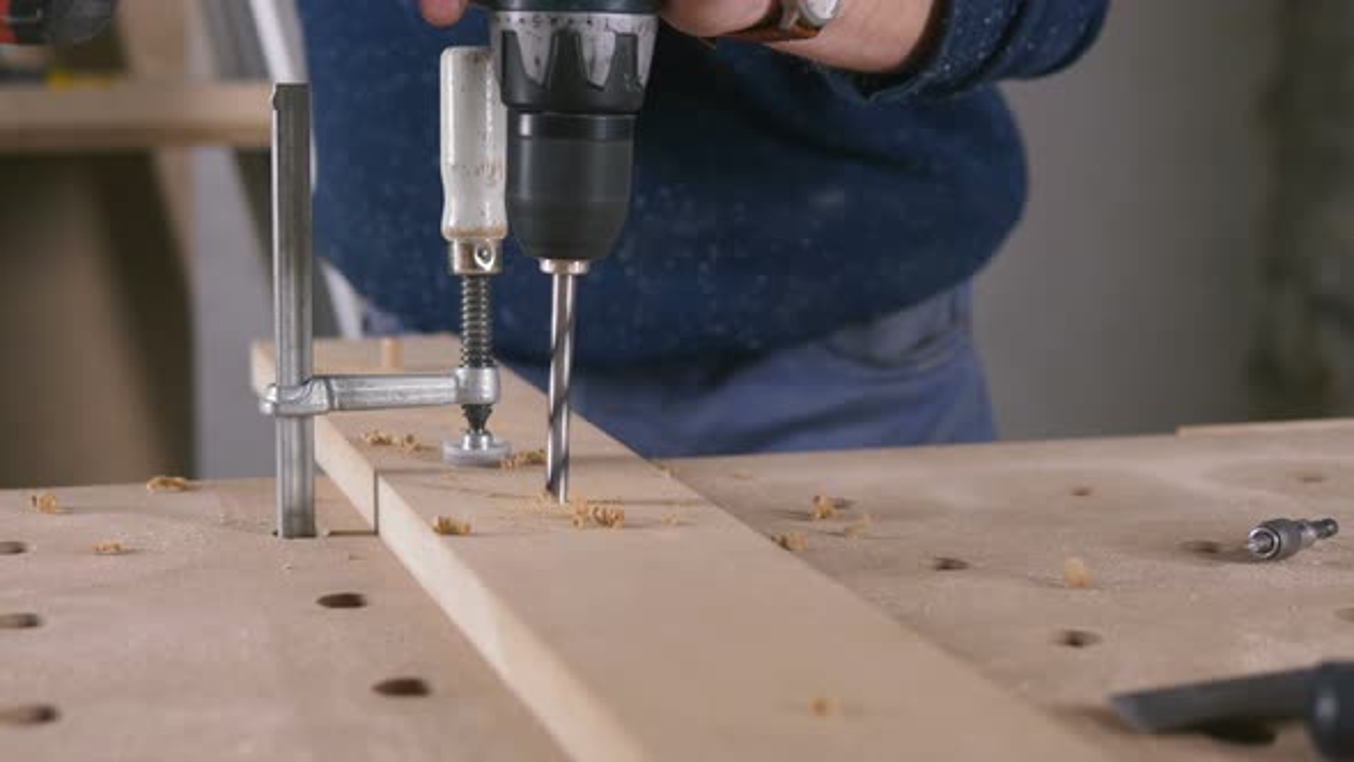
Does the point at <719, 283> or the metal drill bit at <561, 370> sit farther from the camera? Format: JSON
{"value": "point at <719, 283>"}
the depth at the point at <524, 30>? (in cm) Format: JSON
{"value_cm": 106.1}
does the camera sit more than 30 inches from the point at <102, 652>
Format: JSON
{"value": true}
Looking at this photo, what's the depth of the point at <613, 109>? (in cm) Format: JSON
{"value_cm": 107.1}
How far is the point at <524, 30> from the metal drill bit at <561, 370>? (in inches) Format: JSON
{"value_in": 5.8}
